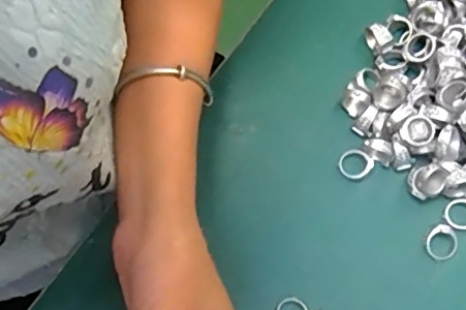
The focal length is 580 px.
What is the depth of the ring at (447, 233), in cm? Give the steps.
Edge pixels: (441, 224), (441, 261)
Real span ≈ 2.4 cm
Span in pixels = 261 - 224 = 37 px
Depth = focal length * real span / span in pixels = 580 * 2.4 / 37 = 37.6 cm
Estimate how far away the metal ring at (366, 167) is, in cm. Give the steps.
Edge pixels: (337, 164), (375, 164)
Real span ≈ 2.5 cm
Span in pixels = 375 - 337 = 38 px
Depth = focal length * real span / span in pixels = 580 * 2.5 / 38 = 38.2 cm
